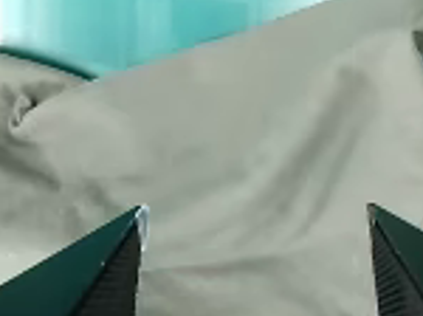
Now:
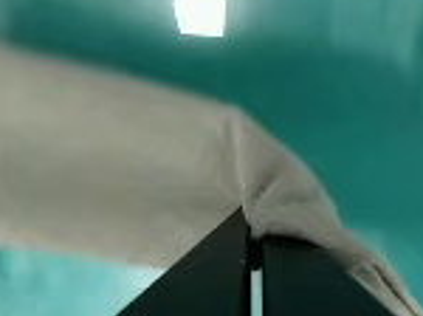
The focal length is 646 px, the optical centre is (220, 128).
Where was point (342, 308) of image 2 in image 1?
on the gripper
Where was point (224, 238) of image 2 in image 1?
on the gripper
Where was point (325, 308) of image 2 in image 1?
on the gripper
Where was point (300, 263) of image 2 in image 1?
on the gripper
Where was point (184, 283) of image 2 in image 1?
on the gripper
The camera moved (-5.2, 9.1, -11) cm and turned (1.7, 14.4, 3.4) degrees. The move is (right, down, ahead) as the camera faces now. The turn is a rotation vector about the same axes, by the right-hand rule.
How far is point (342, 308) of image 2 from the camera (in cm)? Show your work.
In image 1: it moves with the camera, so can't triangulate
Depth by eye ≈ 11.4 cm
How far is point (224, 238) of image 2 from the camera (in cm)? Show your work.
In image 1: it moves with the camera, so can't triangulate
Depth by eye ≈ 14.5 cm
